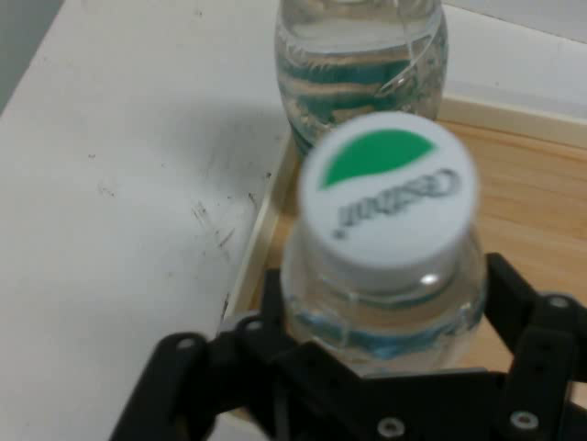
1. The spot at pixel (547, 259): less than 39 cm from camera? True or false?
true
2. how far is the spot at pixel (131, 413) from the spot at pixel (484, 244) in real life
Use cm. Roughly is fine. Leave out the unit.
23
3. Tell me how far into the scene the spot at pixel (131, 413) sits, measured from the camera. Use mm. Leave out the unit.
109
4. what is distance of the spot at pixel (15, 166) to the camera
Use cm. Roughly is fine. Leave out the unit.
34
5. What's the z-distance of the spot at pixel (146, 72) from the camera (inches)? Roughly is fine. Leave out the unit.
14
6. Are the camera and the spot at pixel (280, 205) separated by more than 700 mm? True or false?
false
